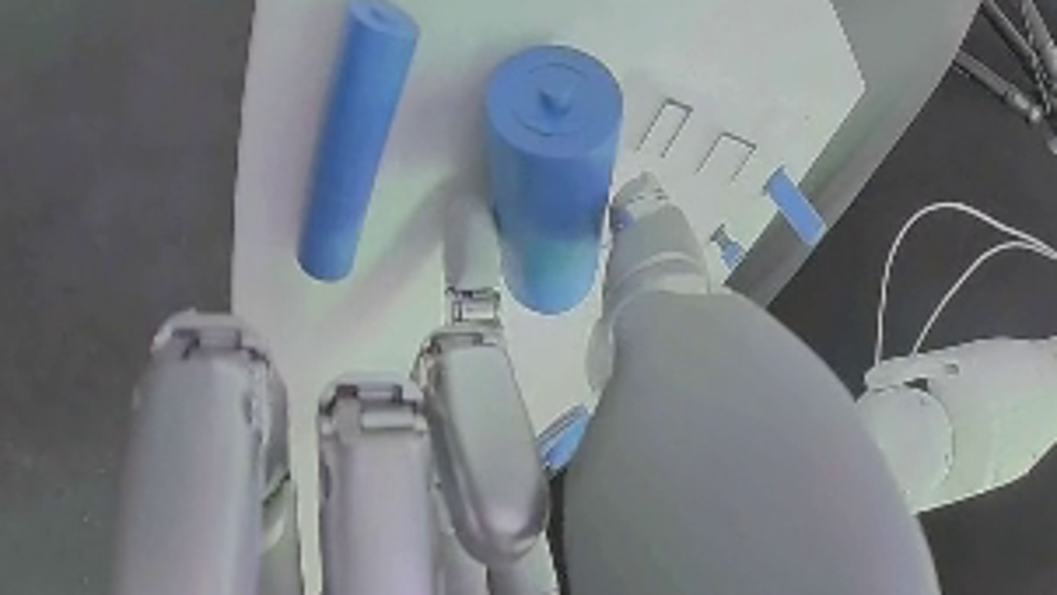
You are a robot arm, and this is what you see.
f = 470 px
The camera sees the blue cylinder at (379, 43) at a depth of 7.3 cm.
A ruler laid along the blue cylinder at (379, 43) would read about 4.9 cm.
